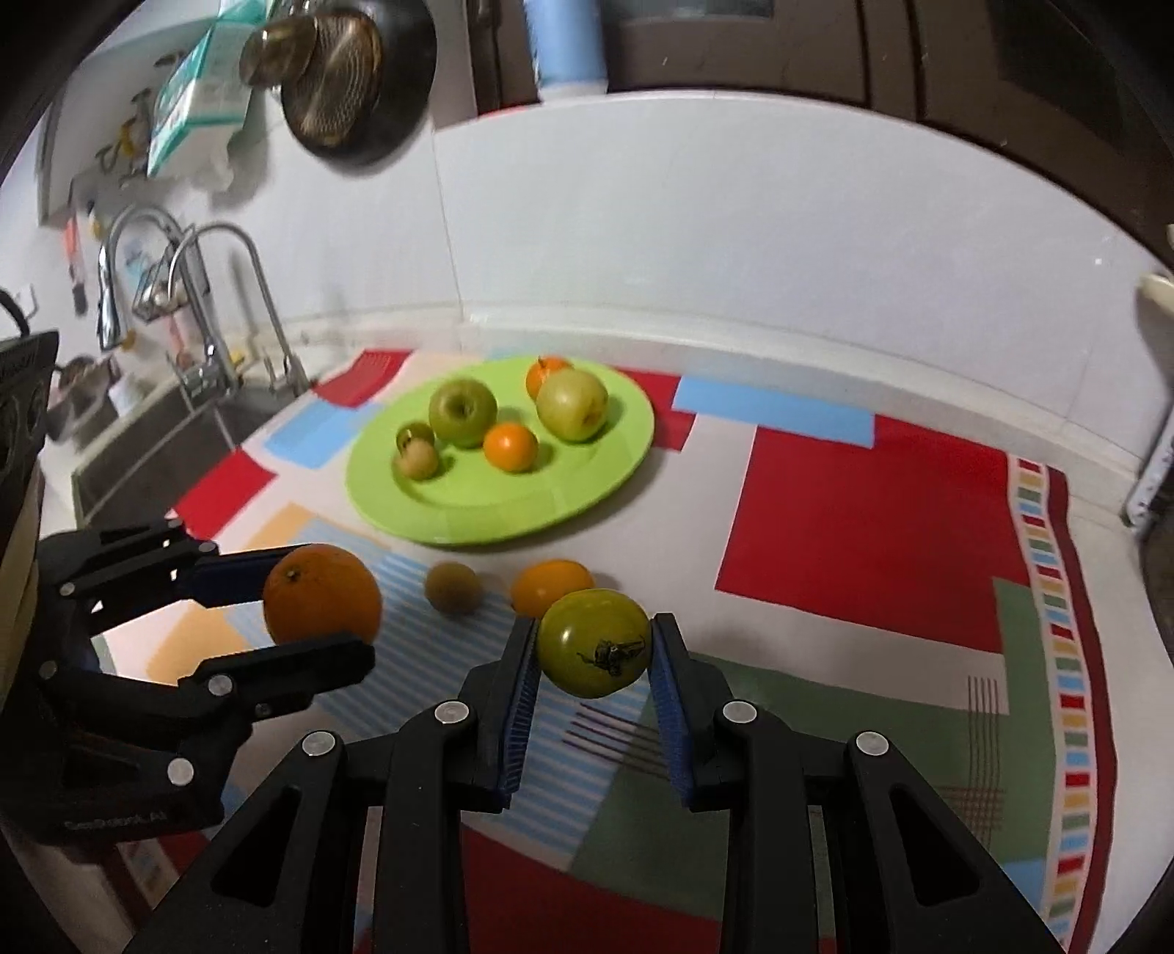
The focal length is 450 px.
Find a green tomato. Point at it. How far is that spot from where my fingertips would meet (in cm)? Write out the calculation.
Where the fingertips would meet: pixel (597, 629), depth: about 12.9 cm
Green tomato: pixel (593, 643), depth: about 10.2 cm
Forward = object depth - fingertip depth = 10.2 - 12.9 = -2.7 cm
Right of the fingertips: about -0.1 cm
Down from the fingertips: about -0.4 cm
Total distance = sqrt(forward^2 + right^2 + down^2) = sqrt((-2.7)^2 + (-0.1)^2 + (-0.4)^2) = 2.7 cm
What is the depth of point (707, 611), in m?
0.21
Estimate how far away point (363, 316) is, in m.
0.47
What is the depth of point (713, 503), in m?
0.26
